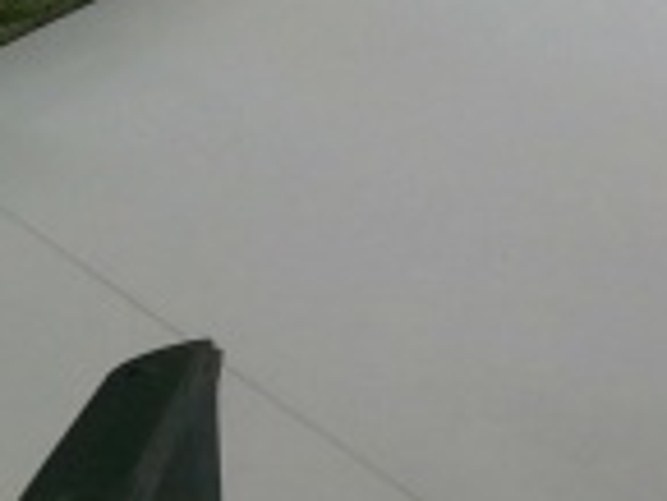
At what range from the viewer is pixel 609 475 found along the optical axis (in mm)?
226

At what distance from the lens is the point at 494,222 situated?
12.05 inches

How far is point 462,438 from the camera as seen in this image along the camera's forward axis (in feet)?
0.79

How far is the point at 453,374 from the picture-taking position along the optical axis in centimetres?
25.9

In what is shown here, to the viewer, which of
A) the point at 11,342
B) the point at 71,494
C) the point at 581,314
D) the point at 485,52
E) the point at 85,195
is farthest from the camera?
the point at 485,52

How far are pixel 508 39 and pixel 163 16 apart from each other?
15.4 cm

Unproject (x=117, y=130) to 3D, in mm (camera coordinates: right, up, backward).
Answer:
(-80, 43, -380)

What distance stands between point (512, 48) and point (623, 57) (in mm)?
42

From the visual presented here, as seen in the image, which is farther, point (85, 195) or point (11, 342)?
point (85, 195)

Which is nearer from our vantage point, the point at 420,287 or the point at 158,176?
the point at 420,287

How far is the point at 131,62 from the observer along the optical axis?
1.383 ft

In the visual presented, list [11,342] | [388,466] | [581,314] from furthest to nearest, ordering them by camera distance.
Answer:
1. [11,342]
2. [581,314]
3. [388,466]

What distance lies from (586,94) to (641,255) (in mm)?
89

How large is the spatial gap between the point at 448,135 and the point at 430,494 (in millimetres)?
151

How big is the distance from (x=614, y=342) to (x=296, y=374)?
0.08 metres

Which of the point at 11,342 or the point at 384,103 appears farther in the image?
the point at 384,103

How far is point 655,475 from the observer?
0.22 m

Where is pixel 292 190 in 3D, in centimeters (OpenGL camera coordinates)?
(-1.3, 1.9, -33.5)

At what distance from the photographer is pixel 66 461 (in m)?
0.08

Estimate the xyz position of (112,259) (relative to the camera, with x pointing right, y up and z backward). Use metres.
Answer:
(-0.069, -0.004, -0.319)

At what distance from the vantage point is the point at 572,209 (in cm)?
30.5

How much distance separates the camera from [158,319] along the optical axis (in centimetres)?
29.4

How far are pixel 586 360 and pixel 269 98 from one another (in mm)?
177
